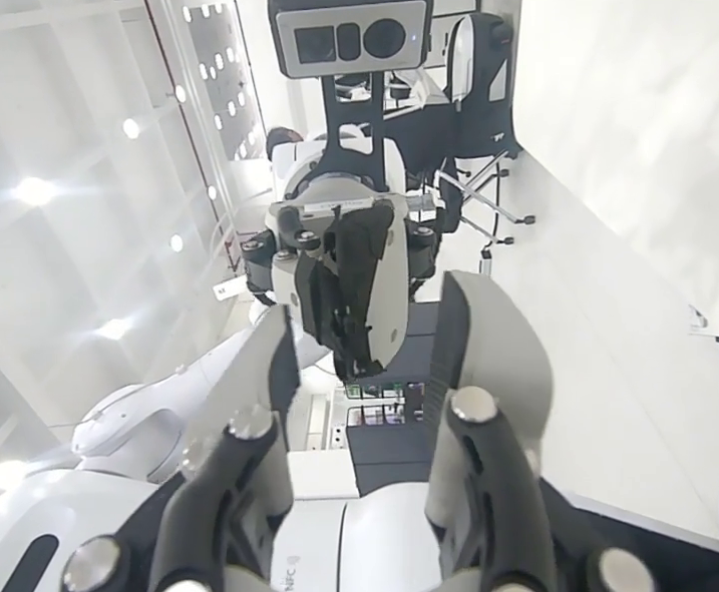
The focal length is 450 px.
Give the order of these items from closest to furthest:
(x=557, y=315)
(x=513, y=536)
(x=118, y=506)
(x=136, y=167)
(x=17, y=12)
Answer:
(x=513, y=536)
(x=118, y=506)
(x=557, y=315)
(x=17, y=12)
(x=136, y=167)

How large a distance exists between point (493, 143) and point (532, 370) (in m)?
2.938

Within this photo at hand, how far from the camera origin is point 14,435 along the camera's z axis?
176.52 inches

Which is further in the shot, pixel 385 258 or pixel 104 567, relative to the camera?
pixel 385 258

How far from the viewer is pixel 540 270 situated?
256.3 centimetres

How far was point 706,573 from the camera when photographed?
532 millimetres

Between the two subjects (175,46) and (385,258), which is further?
(175,46)

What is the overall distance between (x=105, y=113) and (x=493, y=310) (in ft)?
21.914

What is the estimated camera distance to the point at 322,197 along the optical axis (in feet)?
0.772

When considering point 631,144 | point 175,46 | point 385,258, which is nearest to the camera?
point 385,258

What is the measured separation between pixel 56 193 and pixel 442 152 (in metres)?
4.286

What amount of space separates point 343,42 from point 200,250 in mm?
7261

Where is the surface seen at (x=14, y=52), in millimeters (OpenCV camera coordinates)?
(-3475, -2453, 4534)

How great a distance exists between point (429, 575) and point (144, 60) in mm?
7531

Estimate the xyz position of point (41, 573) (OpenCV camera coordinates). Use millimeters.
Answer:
(-272, 238, 377)

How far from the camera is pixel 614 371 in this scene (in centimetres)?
178.3

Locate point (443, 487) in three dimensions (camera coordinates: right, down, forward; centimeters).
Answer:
(1.6, 3.6, 8.4)

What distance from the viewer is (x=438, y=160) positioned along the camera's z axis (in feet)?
8.885

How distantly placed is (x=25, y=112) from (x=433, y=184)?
437.0cm

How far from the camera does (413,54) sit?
0.195 m

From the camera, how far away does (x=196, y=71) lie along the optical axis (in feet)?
22.089

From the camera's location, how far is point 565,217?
85.66 inches

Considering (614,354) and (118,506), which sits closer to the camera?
(118,506)
